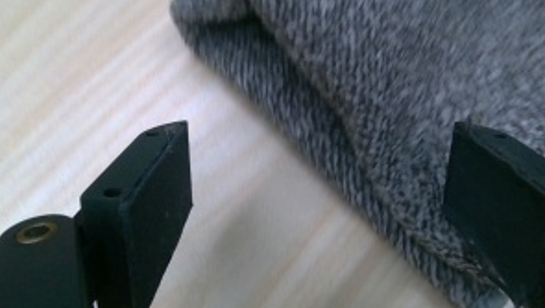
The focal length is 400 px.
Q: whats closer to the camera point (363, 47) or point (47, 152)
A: Point (363, 47), I think.
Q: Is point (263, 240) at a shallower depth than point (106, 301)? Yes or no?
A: No
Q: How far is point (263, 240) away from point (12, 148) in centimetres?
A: Around 9.1 centimetres.
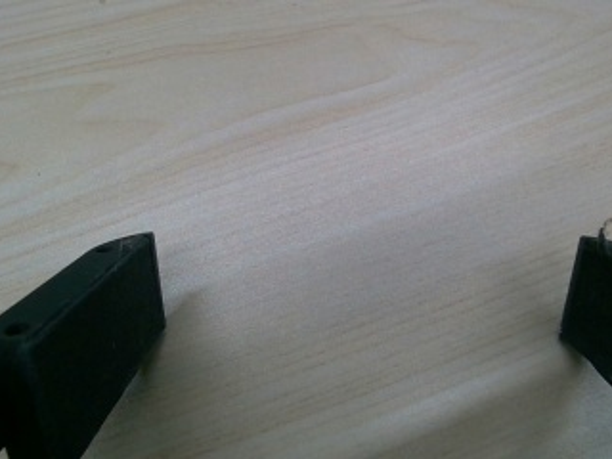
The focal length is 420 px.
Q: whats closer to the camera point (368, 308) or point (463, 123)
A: Point (368, 308), I think.
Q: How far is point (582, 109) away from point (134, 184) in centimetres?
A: Around 13.4 centimetres.
